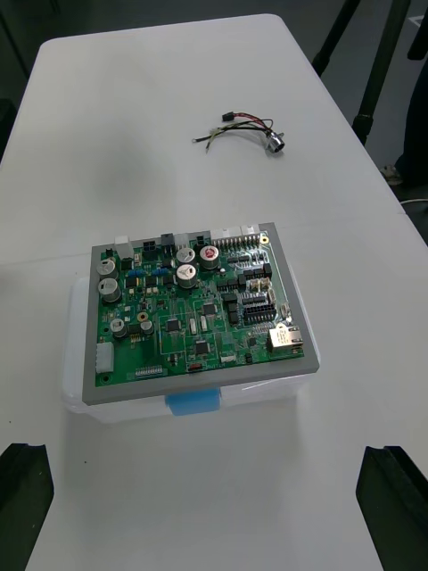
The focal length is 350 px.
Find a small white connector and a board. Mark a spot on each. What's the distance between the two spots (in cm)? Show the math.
Small white connector: at (122, 246), depth ≈ 33.3 cm
Board: at (202, 326), depth ≈ 30.3 cm
Difference across the image ≈ 10.5 cm
Depth difference = 33.3 - 30.3 = 3.0 cm
Straight-line distance = √(difference across the image² + depth difference²) = √(10.5² + 3.0²) = 10.9 cm
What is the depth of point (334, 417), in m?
0.392
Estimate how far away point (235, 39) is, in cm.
96.7
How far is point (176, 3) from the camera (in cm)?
305.3
